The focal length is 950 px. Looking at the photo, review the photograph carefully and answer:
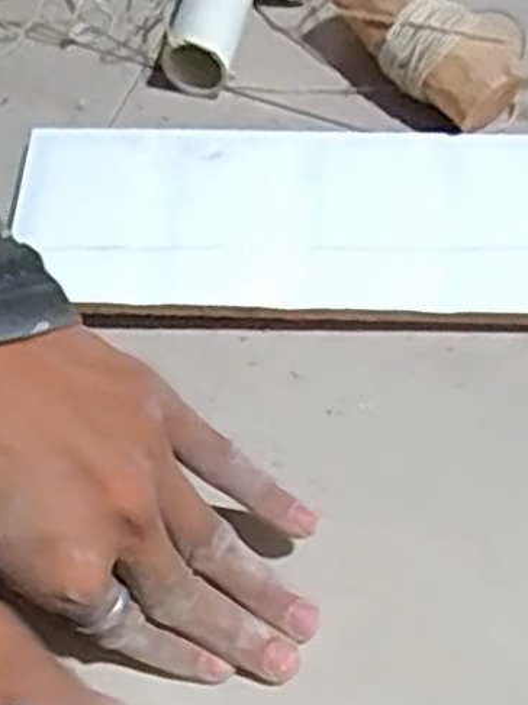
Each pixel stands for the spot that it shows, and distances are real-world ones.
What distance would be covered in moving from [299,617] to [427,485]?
0.279 feet

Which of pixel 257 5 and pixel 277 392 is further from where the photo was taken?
pixel 257 5

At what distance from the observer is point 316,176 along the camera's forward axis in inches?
17.53

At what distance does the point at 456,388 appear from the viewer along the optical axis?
0.405 metres

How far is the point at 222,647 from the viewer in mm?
323

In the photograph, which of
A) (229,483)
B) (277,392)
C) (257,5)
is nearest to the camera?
(229,483)

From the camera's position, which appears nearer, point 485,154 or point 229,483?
point 229,483

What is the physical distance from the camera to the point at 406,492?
1.256ft

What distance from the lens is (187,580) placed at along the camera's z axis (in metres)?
0.319

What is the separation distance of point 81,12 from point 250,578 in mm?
320

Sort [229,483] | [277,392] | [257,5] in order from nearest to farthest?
[229,483] → [277,392] → [257,5]

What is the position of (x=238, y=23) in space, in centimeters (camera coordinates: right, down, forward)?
(-1.3, -16.8, 52.0)

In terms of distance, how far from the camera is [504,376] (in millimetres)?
405

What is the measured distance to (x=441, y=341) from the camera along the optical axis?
41.5 centimetres

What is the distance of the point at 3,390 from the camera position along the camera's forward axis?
0.279 m

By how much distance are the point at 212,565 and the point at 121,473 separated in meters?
0.056

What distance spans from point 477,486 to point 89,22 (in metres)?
0.308

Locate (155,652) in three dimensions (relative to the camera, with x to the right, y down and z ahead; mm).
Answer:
(-38, 105, 325)

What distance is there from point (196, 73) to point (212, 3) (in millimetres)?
52

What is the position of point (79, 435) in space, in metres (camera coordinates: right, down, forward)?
(-0.055, 0.025, 0.285)

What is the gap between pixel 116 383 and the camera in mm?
302

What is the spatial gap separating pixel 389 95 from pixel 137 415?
0.245 m
